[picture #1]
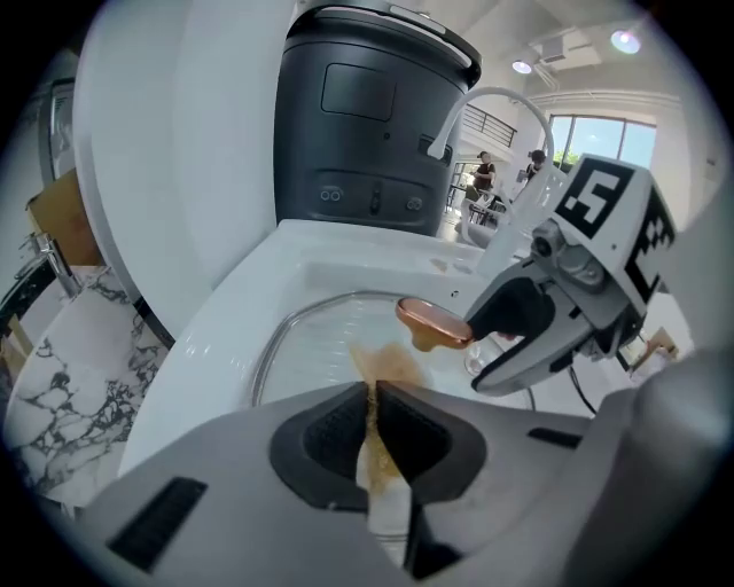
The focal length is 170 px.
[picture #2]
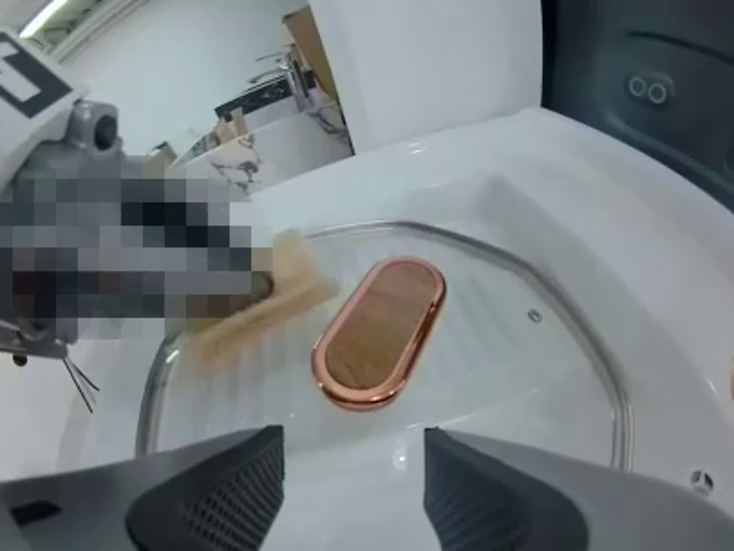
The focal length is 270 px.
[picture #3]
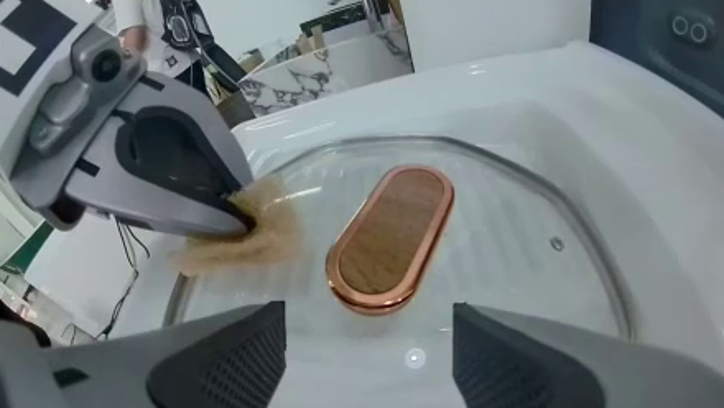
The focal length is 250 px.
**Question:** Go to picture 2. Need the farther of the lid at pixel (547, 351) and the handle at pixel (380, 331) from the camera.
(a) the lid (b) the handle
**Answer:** (a)

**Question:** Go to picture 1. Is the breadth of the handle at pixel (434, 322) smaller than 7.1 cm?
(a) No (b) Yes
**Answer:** (b)

